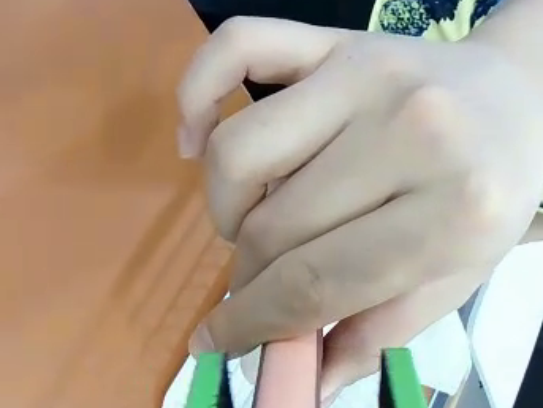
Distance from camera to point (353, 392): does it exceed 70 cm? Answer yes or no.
Yes
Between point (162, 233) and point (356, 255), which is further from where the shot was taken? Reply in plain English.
That's point (162, 233).
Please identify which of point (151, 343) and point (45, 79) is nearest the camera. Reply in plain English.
It's point (45, 79).
